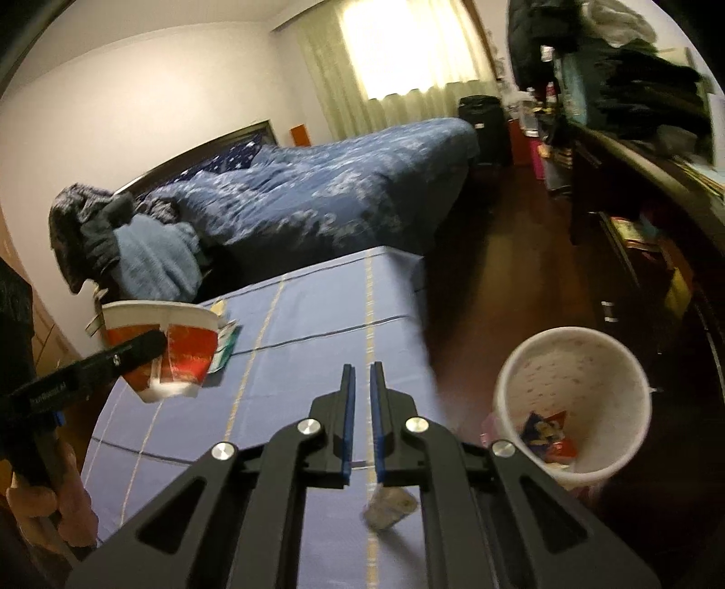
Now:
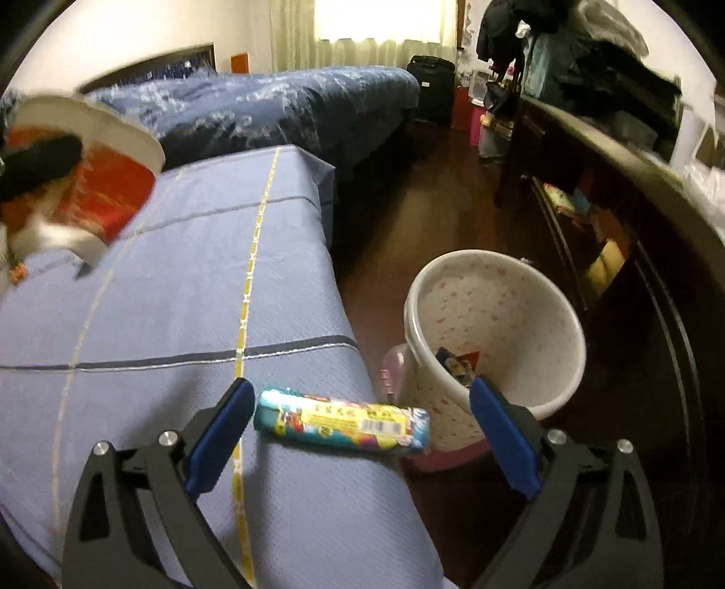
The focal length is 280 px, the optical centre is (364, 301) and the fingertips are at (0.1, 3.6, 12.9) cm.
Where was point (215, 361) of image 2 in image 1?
[351, 469]
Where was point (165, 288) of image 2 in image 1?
[296, 405]
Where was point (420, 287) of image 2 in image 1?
[508, 372]
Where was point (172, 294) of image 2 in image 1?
[304, 411]
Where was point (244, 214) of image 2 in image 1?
[355, 335]
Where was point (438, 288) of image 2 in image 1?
[524, 368]
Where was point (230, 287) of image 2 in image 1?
[355, 409]
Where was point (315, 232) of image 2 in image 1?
[420, 353]
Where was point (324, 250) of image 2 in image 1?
[426, 372]
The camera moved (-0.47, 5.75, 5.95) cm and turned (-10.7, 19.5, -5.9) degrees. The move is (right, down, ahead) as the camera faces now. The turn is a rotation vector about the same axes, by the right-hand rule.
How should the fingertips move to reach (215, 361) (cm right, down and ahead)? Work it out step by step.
Match in image 1: (351, 469)
Lens distortion: too large to triangulate
Estimated depth ≈ 13.8 cm
Right of the camera ≈ -8.3 cm
Down from the camera ≈ 3.4 cm
Offset = (right, down, depth) − fingertips = (-8.3, 3.4, 13.8) − (0.1, 3.6, 12.9) = (-8.4, -0.2, 0.9) cm
Would the fingertips close on that exact spot? no
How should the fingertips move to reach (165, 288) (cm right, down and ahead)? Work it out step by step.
Match in image 1: (296, 405)
Lens distortion: too large to triangulate
Estimated depth ≈ 17.2 cm
Right of the camera ≈ -15.1 cm
Down from the camera ≈ -0.9 cm
Offset = (right, down, depth) − fingertips = (-15.1, -0.9, 17.2) − (0.1, 3.6, 12.9) = (-15.2, -4.5, 4.3) cm
Would the fingertips close on that exact spot? no
